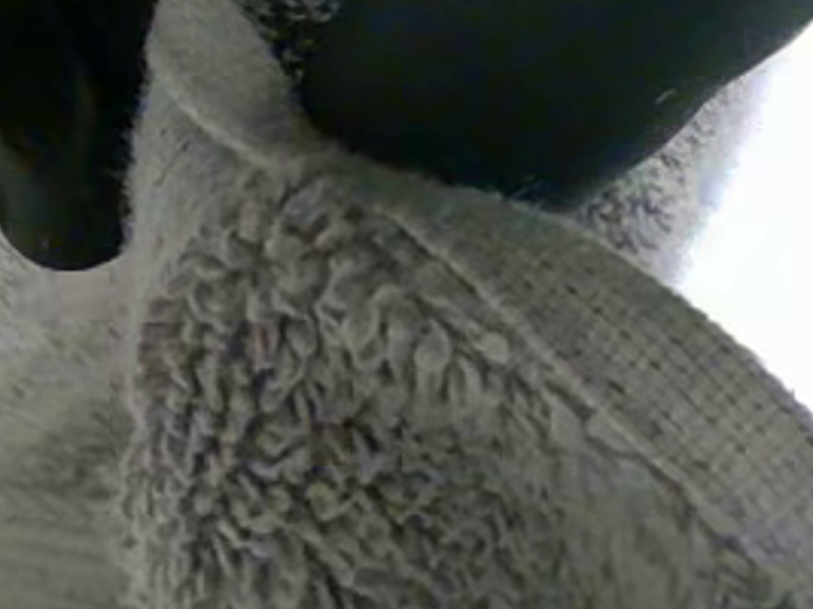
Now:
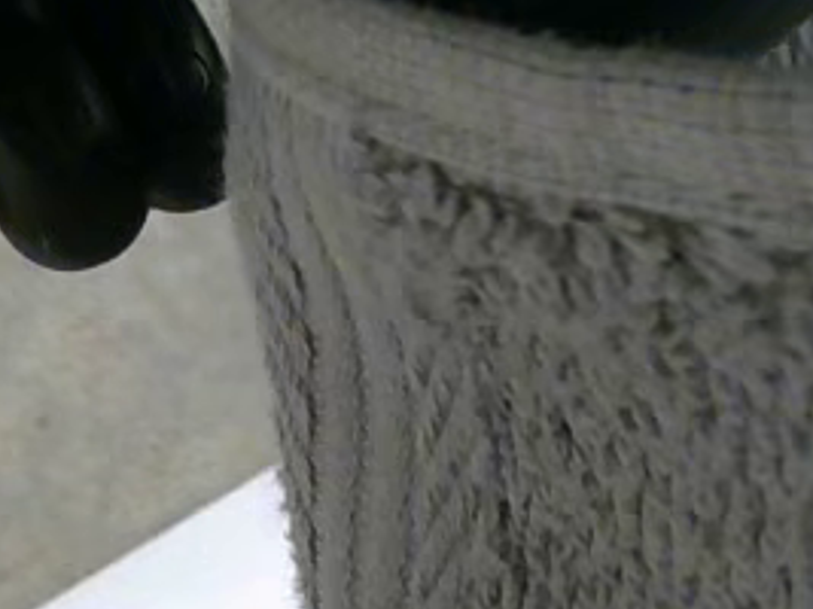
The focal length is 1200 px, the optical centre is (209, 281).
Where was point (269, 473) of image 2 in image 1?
out of view
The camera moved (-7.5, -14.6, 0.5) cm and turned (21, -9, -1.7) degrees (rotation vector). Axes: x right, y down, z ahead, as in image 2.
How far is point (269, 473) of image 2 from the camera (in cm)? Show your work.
In image 1: out of view, so can't triangulate
Estimated depth ≈ 76.3 cm
